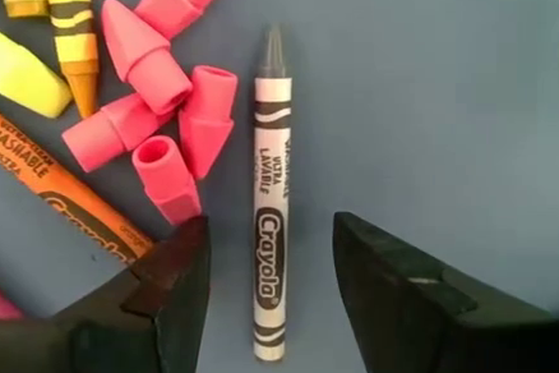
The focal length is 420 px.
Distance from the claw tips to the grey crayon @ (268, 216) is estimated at 1.0cm.
